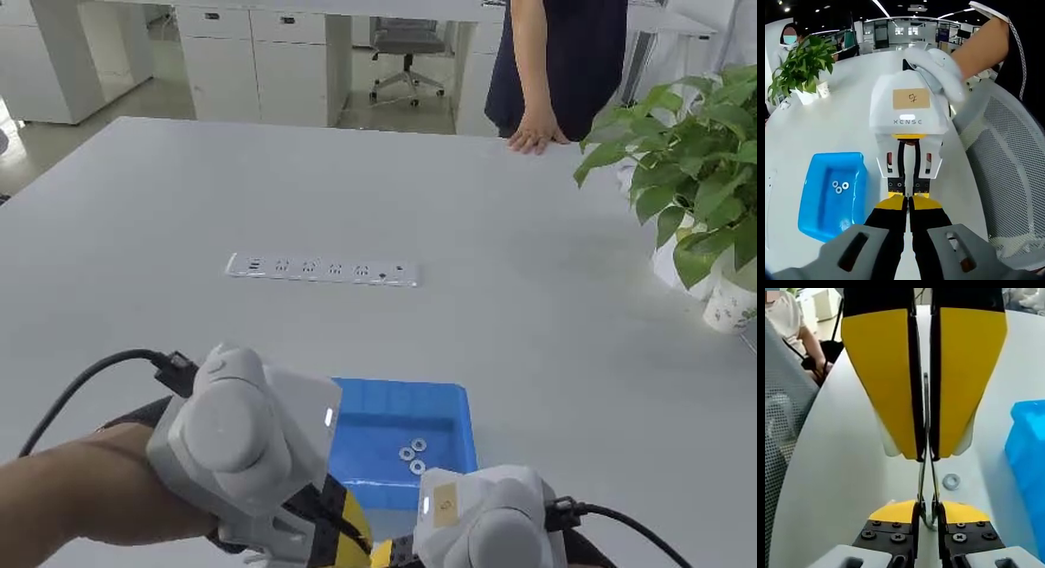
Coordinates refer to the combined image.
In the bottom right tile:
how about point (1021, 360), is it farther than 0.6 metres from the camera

no

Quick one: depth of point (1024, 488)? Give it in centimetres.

13.0

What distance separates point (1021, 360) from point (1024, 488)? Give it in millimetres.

260

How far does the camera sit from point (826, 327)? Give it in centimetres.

304.9

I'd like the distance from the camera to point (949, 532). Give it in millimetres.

75

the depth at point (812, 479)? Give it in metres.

0.169

